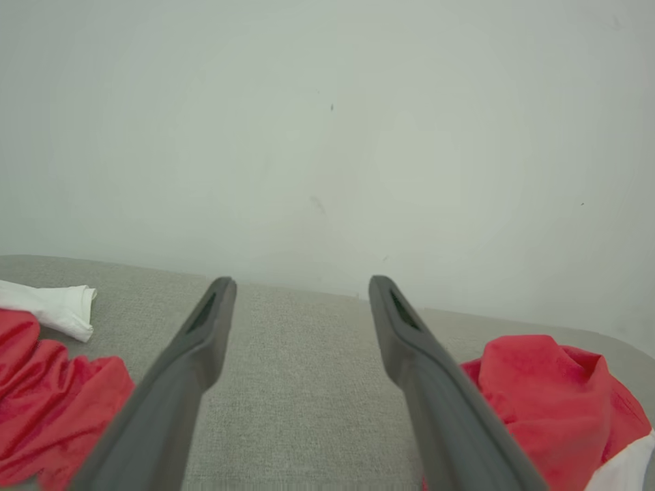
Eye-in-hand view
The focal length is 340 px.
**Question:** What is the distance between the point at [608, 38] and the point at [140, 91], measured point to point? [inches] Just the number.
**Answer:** 30.7

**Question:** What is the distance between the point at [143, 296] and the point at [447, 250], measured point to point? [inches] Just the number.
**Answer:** 22.1

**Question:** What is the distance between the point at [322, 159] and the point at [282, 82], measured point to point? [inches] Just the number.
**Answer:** 5.3

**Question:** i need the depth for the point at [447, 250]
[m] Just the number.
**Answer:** 0.696

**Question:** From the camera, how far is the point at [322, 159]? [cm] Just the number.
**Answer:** 56.7

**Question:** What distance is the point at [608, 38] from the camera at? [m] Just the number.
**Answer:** 0.593

